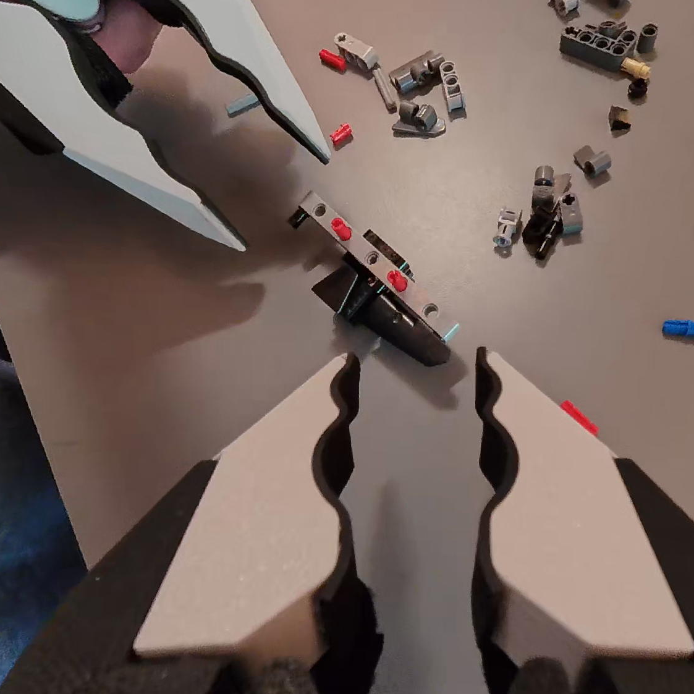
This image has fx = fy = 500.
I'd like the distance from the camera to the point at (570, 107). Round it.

Roughly 0.22m from the viewpoint.

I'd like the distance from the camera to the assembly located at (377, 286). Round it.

Roughly 0.19m from the viewpoint.

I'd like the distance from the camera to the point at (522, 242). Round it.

Roughly 0.20m from the viewpoint.

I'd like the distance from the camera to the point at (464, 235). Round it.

Roughly 0.21m from the viewpoint.

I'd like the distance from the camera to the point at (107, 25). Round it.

Roughly 0.23m from the viewpoint.

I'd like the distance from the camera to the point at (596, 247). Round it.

Roughly 0.19m from the viewpoint.

